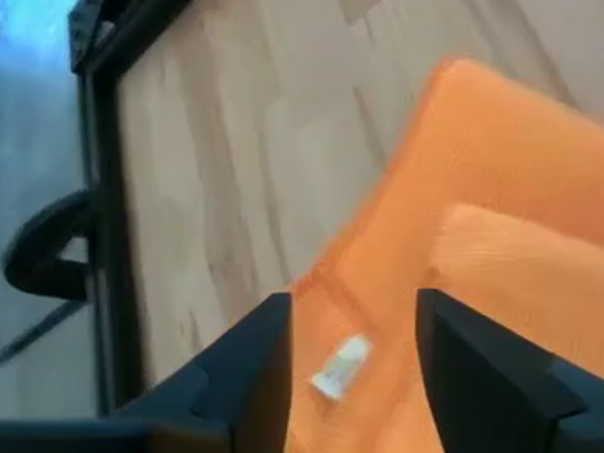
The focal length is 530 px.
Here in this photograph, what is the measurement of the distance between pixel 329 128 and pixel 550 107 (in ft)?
0.329

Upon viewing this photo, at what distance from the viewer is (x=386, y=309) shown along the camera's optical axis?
192mm

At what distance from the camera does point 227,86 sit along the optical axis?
0.300 metres

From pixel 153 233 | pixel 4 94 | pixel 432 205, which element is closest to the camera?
pixel 432 205

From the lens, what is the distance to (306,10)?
268 millimetres

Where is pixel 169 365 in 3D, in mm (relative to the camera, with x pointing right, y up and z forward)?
(-71, -74, 284)

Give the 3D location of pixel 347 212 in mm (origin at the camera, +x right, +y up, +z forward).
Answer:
(19, 6, 226)

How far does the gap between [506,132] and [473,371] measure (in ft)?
0.379

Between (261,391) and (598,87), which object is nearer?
(261,391)

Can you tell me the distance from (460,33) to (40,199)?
8.453ft

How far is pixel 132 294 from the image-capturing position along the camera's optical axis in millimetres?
316

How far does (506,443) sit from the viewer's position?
69 mm

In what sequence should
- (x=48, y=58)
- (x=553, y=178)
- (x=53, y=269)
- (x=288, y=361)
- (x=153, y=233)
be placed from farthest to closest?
1. (x=48, y=58)
2. (x=53, y=269)
3. (x=153, y=233)
4. (x=553, y=178)
5. (x=288, y=361)

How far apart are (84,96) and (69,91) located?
2369mm

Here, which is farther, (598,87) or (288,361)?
(598,87)

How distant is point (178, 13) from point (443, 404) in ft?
1.082

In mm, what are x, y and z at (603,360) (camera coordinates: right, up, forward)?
(84, -37, 147)

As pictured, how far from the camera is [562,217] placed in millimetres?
163

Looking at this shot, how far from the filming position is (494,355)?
75 millimetres

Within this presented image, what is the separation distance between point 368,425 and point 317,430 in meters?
0.022

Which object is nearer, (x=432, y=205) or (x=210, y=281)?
(x=432, y=205)

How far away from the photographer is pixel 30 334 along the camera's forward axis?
88.29 inches

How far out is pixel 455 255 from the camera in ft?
0.567
